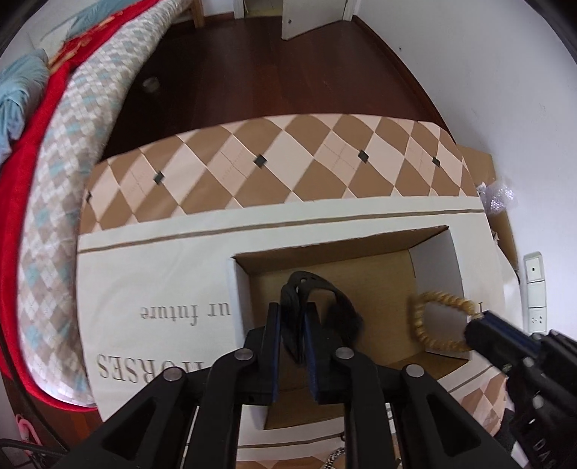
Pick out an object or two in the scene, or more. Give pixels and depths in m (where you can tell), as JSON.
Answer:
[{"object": "open cardboard box", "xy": [437, 257], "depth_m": 0.177}, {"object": "tablecloth", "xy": [285, 159], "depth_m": 0.247}, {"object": "tan bead bracelet", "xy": [431, 320]}, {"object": "black band", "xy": [323, 295]}]

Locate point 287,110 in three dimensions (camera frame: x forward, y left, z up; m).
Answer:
(0.846, 0.004, 0.505)

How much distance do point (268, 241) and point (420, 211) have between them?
0.593 ft

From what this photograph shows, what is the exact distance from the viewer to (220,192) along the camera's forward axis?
9.14 inches

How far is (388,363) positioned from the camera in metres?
0.19

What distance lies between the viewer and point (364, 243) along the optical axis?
0.550 ft

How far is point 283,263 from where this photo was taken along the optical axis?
175 mm

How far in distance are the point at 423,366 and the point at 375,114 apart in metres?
1.01

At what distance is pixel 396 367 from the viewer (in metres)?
0.18

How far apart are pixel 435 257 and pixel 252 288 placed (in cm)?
17.3

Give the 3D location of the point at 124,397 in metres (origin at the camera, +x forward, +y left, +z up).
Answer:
(0.158, 0.184, -0.178)

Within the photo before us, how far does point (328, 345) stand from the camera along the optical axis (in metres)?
0.09

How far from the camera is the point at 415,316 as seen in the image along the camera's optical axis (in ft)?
0.66

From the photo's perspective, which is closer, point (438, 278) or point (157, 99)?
point (438, 278)

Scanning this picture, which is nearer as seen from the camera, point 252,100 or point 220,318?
point 220,318

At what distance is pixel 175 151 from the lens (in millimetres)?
245

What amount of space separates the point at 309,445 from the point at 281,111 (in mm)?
988

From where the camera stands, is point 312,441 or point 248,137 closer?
point 312,441
